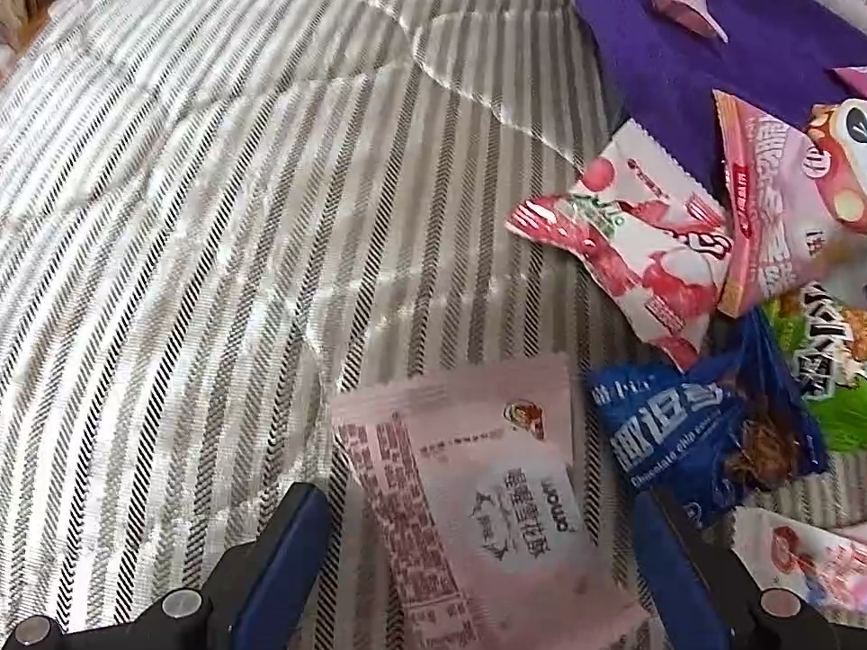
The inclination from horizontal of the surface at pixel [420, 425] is 19 deg.
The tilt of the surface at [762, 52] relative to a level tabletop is 2 deg.
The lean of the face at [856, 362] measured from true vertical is 48 deg.
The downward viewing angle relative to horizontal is 62 deg.
